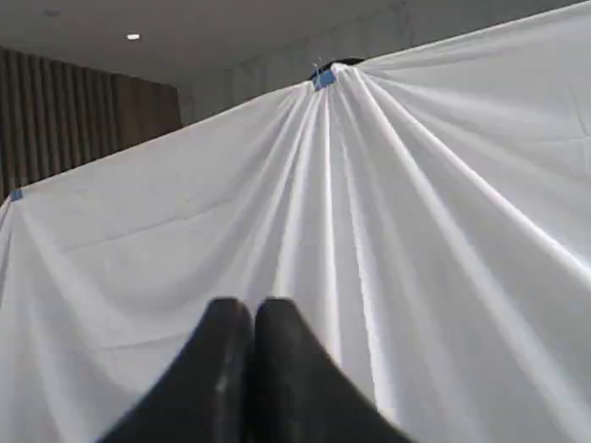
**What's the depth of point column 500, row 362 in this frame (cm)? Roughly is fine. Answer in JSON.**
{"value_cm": 116}

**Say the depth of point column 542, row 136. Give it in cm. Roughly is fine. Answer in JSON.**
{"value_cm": 128}

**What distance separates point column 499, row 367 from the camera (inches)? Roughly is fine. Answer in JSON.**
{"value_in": 46}

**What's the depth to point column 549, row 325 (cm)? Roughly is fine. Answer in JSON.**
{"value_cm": 115}

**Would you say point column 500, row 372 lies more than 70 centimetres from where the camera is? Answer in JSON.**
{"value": true}

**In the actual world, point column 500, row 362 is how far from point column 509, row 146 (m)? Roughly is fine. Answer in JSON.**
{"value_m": 0.36}

